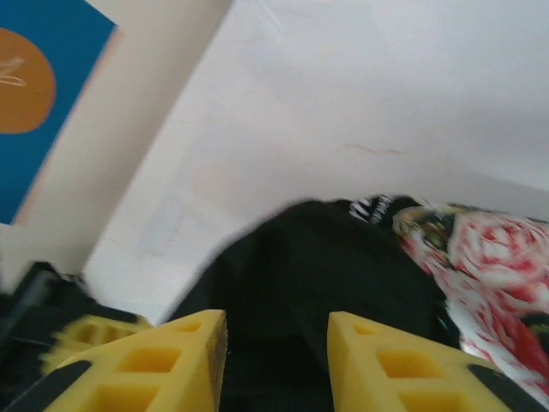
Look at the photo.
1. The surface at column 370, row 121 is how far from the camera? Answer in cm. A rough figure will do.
About 37 centimetres.
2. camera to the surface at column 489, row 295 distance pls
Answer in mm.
The depth is 216 millimetres.
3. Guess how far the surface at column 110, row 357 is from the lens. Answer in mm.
Approximately 65 millimetres.
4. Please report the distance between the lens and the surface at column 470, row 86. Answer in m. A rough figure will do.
Roughly 0.32 metres.
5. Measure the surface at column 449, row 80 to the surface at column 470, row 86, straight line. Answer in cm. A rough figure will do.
Around 2 centimetres.
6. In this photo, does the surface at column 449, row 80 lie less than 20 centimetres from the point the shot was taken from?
no
